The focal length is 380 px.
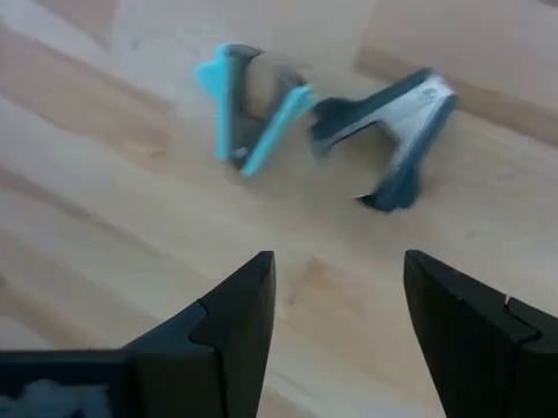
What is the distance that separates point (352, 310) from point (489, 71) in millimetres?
124

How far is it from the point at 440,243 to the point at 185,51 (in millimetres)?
153

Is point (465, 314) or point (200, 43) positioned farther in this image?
point (200, 43)

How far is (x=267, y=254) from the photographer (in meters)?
0.10

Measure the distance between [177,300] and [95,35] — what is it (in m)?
0.16

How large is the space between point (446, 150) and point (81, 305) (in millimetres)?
259

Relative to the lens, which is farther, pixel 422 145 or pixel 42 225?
pixel 42 225

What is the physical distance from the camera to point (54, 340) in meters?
0.30

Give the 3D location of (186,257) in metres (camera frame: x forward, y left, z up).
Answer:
(0.225, 0.053, -0.028)

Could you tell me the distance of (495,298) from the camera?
0.07 metres

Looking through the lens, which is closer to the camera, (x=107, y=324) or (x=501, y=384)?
(x=501, y=384)

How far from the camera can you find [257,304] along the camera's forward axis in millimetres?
81

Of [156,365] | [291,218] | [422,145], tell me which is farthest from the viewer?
[291,218]

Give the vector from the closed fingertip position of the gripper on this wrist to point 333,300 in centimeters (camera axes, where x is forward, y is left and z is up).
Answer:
(8.4, -0.8, -2.9)

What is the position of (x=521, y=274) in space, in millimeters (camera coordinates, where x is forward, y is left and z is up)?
(151, -103, -28)

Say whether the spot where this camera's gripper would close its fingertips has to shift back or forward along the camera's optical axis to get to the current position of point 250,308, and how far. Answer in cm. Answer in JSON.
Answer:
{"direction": "back", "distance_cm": 3.2}

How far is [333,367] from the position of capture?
202 mm

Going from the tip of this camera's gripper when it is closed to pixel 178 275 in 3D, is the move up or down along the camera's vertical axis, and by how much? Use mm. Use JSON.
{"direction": "down", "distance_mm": 22}

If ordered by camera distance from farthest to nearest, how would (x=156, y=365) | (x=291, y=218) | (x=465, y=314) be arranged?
(x=291, y=218), (x=465, y=314), (x=156, y=365)

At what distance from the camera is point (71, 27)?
21.7 cm

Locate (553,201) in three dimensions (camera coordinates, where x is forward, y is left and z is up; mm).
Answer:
(139, -108, 3)

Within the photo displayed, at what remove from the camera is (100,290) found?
0.868 ft

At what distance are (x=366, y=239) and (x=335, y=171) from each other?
3.6cm

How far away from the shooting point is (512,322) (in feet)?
0.20

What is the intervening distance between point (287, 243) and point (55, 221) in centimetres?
16.9

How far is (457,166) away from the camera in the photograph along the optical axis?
151 mm

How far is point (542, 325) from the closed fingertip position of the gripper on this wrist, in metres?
0.05
